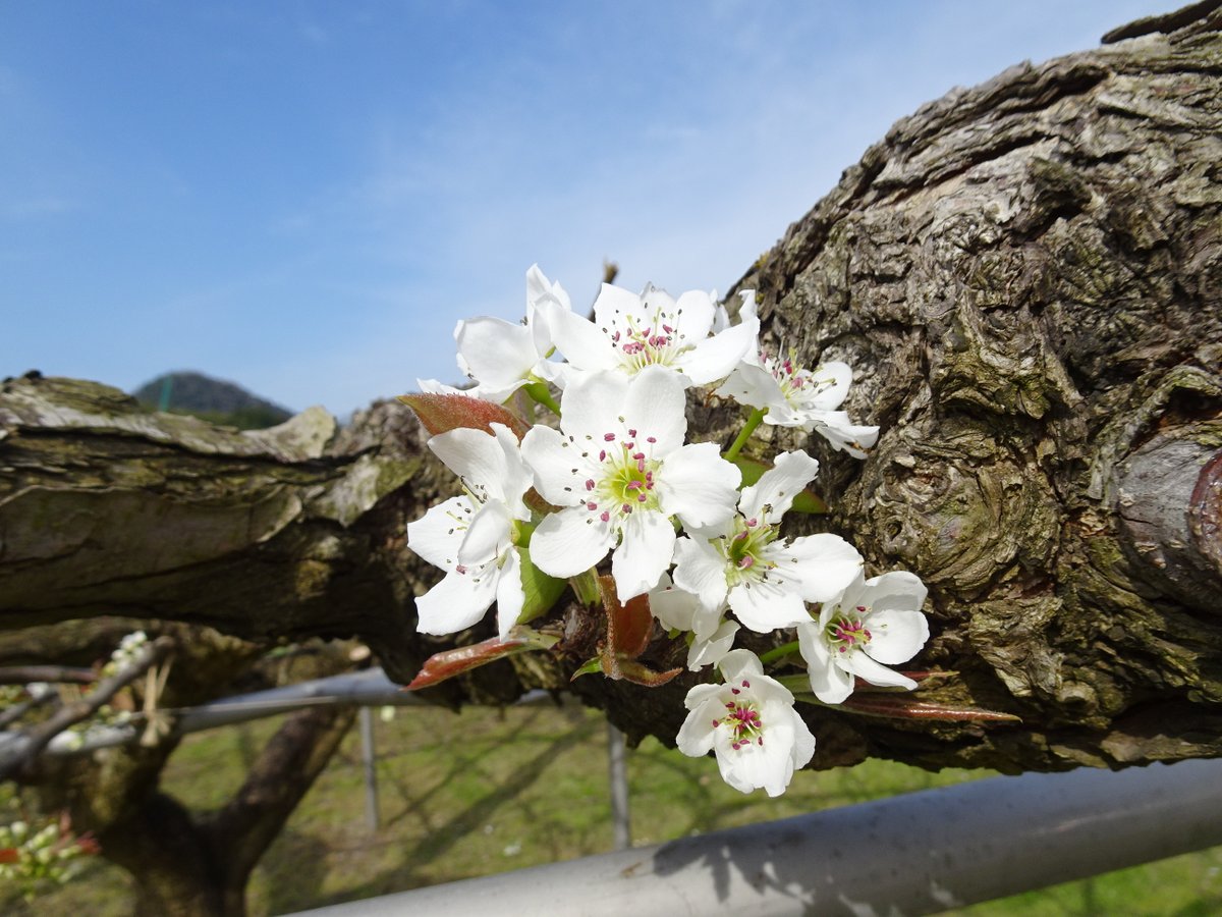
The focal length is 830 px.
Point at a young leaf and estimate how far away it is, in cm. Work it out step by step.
Location: (477, 655)
Opposite edges: (403, 689), (555, 637)
Size in pixels = sqrt((555 - 403)^2 + (689 - 637)^2) = 161 px
Real size ≈ 2.7 cm
Depth = focal length * real size / size in pixels = 830 * 2.7 / 161 = 13.9 cm
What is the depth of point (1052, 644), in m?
0.14
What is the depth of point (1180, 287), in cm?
13.1
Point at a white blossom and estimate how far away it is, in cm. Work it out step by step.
Location: (622, 478)
Opposite edges: (619, 598), (652, 368)
Size in pixels = sqrt((652 - 619)^2 + (598 - 368)^2) = 232 px
Real size ≈ 3.5 cm
Depth = focal length * real size / size in pixels = 830 * 3.5 / 232 = 12.5 cm
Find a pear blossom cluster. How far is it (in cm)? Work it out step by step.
Location: (660, 508)
Opposite edges: (454, 329), (909, 689)
Size in pixels = sqrt((909 - 454)^2 + (689 - 329)^2) = 580 px
Real size ≈ 9.1 cm
Depth = focal length * real size / size in pixels = 830 * 9.1 / 580 = 13.0 cm
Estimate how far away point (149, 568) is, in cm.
20.8
